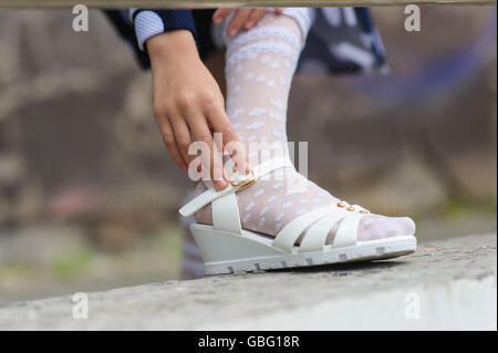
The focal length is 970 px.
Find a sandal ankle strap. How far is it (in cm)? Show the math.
Pixel: (235, 185)
Edges: (179, 213), (288, 158)
Span in the image = sqrt((288 - 179)^2 + (213 - 158)^2) = 122 px
Actual span: about 11.7 cm
Depth = focal length * actual span / span in the image = 970 * 11.7 / 122 = 93.0 cm
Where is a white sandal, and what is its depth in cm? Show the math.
Pixel: (283, 247)
Edges: (179, 211), (414, 245)
Span in the image = sqrt((414 - 179)^2 + (245 - 211)^2) = 237 px
Actual span: about 22.0 cm
Depth = focal length * actual span / span in the image = 970 * 22.0 / 237 = 90.0 cm
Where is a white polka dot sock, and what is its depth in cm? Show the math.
Pixel: (268, 125)
Edges: (244, 32), (328, 240)
Span in the image = sqrt((328 - 244)^2 + (240 - 32)^2) = 224 px
Actual span: about 22.5 cm
Depth = focal length * actual span / span in the image = 970 * 22.5 / 224 = 97.4 cm
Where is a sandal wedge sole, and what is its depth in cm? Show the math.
Pixel: (272, 259)
Edges: (199, 248), (414, 250)
Span in the image = sqrt((414 - 199)^2 + (250 - 248)^2) = 215 px
Actual span: about 20.3 cm
Depth = focal length * actual span / span in the image = 970 * 20.3 / 215 = 91.6 cm
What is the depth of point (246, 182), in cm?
92.7
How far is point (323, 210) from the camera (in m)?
0.886
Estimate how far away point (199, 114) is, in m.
0.912
